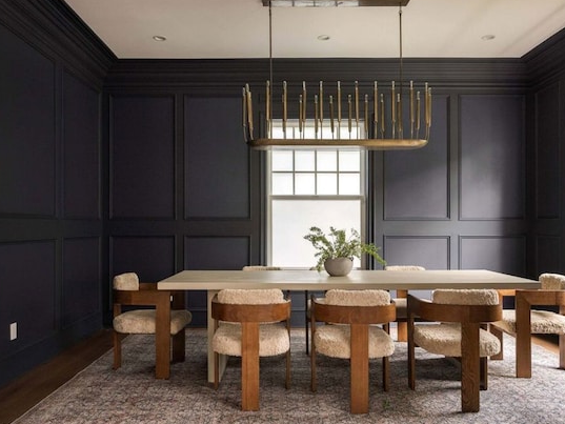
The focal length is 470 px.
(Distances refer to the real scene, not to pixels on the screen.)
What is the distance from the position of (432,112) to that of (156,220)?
3590 millimetres

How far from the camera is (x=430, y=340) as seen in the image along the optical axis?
3081mm

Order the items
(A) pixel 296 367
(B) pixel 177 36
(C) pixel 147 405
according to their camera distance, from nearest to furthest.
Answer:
1. (C) pixel 147 405
2. (A) pixel 296 367
3. (B) pixel 177 36

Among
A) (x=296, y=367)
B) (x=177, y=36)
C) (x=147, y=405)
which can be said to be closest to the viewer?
(x=147, y=405)

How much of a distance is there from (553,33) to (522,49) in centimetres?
47

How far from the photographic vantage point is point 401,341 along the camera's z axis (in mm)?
4654

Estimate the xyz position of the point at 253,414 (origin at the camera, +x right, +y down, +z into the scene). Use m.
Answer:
(-0.19, 1.28, 2.96)

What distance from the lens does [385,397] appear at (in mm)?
3212

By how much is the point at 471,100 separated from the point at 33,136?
475 centimetres

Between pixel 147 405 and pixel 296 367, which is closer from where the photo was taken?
pixel 147 405

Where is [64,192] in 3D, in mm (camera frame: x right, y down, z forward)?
(-2127, -195, 4621)

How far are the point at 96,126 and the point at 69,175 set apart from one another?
2.89 ft

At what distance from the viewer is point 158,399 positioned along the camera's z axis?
323 cm

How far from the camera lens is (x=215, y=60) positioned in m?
5.55

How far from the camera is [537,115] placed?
5.41 m

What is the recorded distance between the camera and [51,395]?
333 cm

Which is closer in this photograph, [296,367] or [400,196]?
[296,367]

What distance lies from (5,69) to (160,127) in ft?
7.09

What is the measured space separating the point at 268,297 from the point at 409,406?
1180 mm

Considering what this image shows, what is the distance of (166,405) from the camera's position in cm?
312

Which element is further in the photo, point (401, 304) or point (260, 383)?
point (401, 304)

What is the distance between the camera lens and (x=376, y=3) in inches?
160

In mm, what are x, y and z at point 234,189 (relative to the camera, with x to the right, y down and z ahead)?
(-580, -265, 5636)
